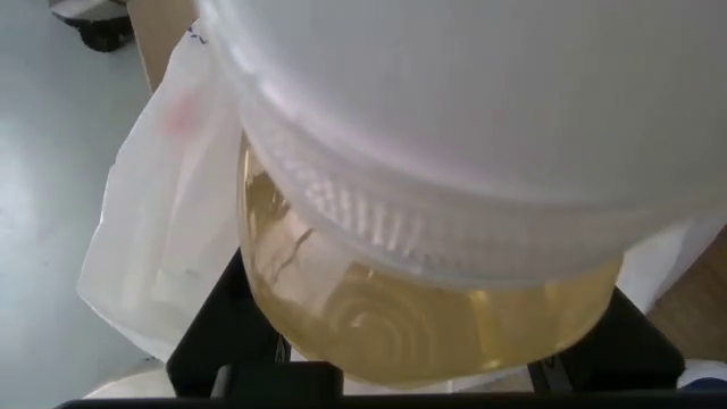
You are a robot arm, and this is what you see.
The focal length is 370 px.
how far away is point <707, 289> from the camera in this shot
about 0.208 metres
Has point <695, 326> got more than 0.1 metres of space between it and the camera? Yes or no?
yes
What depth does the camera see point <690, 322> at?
about 0.203 metres
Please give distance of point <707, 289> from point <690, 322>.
about 0.023 metres
